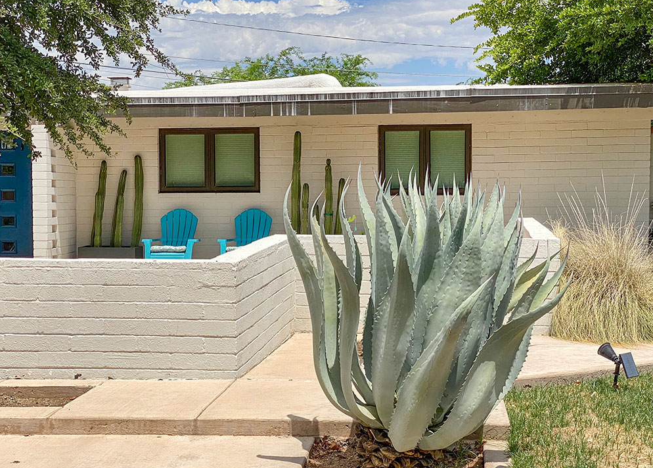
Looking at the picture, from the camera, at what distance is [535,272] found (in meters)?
4.31

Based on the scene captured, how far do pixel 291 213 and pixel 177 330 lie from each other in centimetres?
681

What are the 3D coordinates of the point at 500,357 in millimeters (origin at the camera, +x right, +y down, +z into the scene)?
(780, 556, 3513)

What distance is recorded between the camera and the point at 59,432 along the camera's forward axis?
4651 millimetres

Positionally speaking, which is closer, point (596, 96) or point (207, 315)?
point (207, 315)

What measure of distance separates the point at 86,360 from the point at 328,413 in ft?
6.86

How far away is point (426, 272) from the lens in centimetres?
370

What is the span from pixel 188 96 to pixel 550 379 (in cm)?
760

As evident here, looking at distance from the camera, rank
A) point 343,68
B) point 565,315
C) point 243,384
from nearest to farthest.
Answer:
point 243,384, point 565,315, point 343,68

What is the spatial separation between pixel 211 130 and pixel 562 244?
21.8ft

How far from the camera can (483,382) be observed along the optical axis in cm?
350

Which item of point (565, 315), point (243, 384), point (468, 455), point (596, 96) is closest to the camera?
point (468, 455)

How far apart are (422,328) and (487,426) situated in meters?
1.08

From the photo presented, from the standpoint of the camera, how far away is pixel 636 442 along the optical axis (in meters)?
4.58

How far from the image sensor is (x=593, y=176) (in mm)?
12014

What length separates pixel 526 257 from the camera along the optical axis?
732 cm

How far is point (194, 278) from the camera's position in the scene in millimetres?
5598

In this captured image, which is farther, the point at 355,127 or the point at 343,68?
the point at 343,68

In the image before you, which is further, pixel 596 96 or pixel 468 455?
pixel 596 96

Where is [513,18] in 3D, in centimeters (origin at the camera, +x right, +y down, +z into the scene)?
(399, -459, 1670)

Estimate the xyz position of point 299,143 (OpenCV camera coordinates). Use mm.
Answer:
(-438, -1449, 12468)

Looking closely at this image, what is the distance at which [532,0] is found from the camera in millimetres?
15957

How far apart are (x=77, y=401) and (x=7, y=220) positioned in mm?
8573
